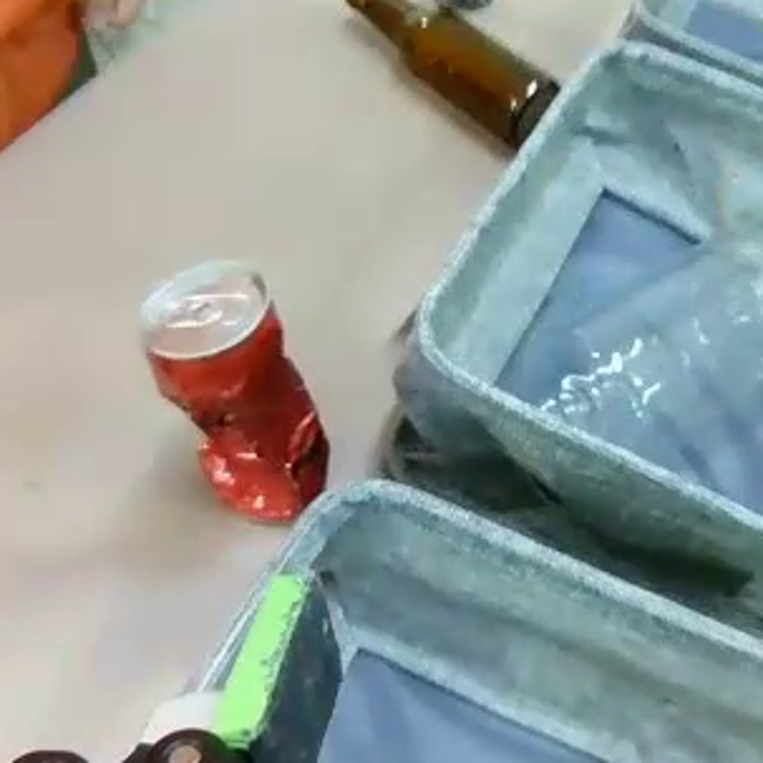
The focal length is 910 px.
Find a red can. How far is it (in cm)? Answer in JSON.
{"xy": [212, 333], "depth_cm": 32.6}
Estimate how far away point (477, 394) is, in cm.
34.5
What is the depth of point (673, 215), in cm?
55.3
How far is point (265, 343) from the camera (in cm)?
33.4
